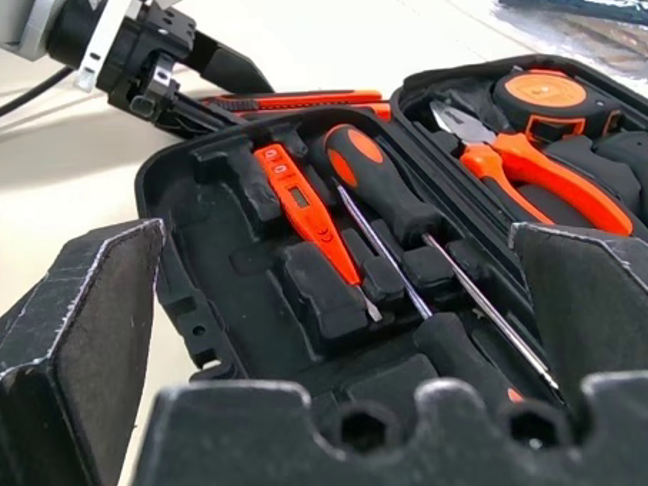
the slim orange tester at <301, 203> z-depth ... 27.8 centimetres
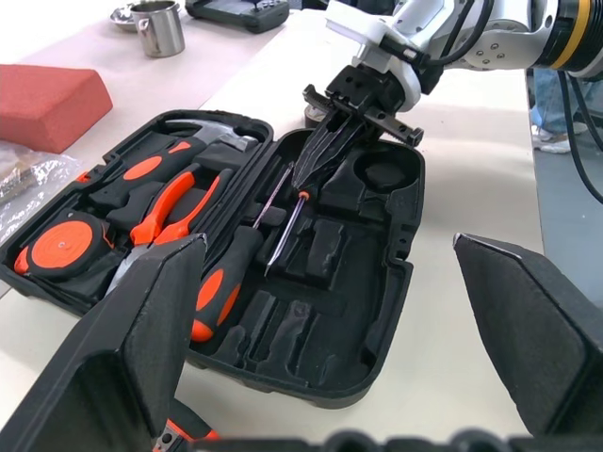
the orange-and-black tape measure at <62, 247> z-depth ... 27.4 centimetres
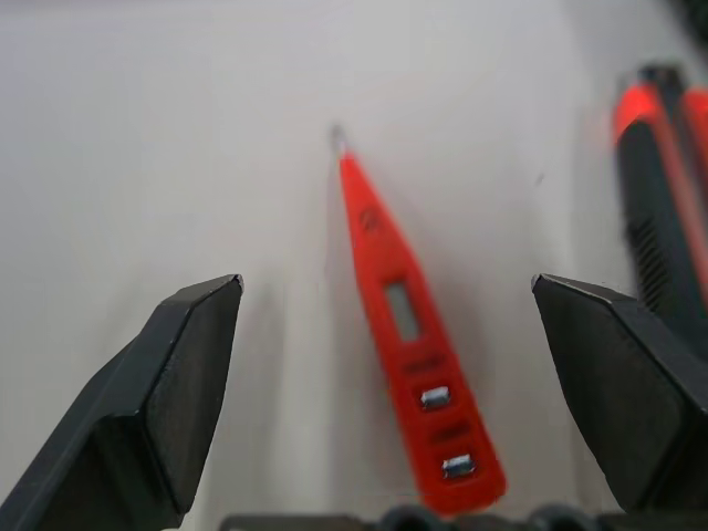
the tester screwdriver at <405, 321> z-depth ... 11.8 centimetres
